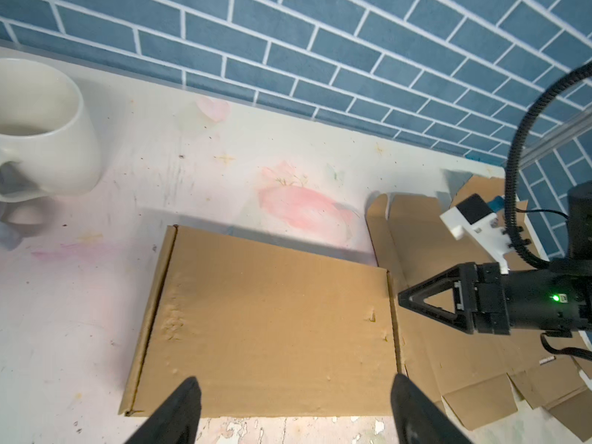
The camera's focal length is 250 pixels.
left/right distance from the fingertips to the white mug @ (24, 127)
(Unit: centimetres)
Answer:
Left by 26.8 centimetres
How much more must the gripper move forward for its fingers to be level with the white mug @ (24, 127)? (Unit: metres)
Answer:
0.217 metres
